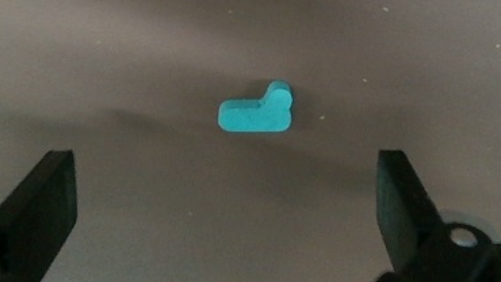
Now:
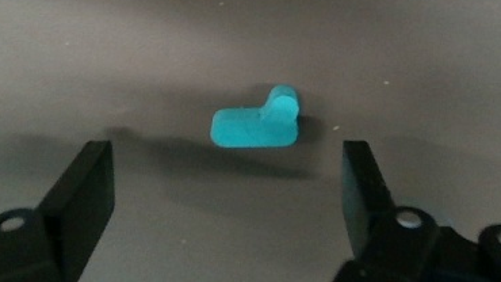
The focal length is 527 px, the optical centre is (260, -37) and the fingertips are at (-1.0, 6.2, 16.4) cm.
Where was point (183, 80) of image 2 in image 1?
[187, 73]
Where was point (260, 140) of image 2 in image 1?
[259, 126]
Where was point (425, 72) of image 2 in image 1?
[398, 72]
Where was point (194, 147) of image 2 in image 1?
[201, 130]
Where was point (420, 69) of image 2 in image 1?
[394, 70]
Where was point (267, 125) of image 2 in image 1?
[266, 113]
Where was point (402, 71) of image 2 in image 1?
[379, 71]
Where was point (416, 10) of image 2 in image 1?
[390, 20]
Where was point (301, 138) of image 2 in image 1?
[294, 125]
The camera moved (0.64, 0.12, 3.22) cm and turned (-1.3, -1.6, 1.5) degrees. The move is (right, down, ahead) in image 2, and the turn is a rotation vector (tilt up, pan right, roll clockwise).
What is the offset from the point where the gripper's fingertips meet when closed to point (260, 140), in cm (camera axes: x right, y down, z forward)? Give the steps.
Match in image 1: (259, 126)
Lens distortion: small
With the camera's turn undone = (259, 126) rotated by (1.3, 1.6, -1.5) degrees = (278, 113)
Shift in y = 113 - 140 = -27 px
Pixels from centre = 113 - (-37) = 150 px
Depth = (focal length × move down - pixels from centre × move ahead) / shift = (527 × 0.12 - 150 × 3.22) / (-27) = (63.24 - 483) / (-27) = -419.76 / (-27) = 15.5 cm
Right of the camera = (x - centre x) × depth / focal length = (260 - 260) × 15.5 / 527 = 0.0 cm
Down from the camera = (y - centre y) × depth / focal length = (140 - (-37)) × 15.5 / 527 = 5.2 cm
Offset = (right, down, depth) - fingertips = (0.0, 5.2, 15.5) - (-1.0, 6.2, 16.4) = (1.0, -1.0, -0.9) cm
If I closed now, would that point be between the fingertips? maybe
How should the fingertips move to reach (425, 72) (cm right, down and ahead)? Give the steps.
Match in image 1: (398, 72)
Lens distortion: small
With the camera's turn undone = (398, 72) rotated by (1.3, 1.6, -1.5) degrees = (416, 57)
Shift in y = 57 - 72 = -15 px
Pixels from centre = 57 - (-37) = 94 px
Depth = (focal length × move down - pixels from centre × move ahead) / shift = (527 × 0.12 - 94 × 3.22) / (-15) = (63.24 - 302.68) / (-15) = -239.44 / (-15) = 16.0 cm
Right of the camera = (x - centre x) × depth / focal length = (425 - 260) × 16.0 / 527 = 5.0 cm
Down from the camera = (y - centre y) × depth / focal length = (72 - (-37)) × 16.0 / 527 = 3.3 cm
Offset = (right, down, depth) - fingertips = (5.0, 3.3, 16.0) - (-1.0, 6.2, 16.4) = (6.0, -2.9, -0.4) cm
If I closed now, would that point be between the fingertips? no
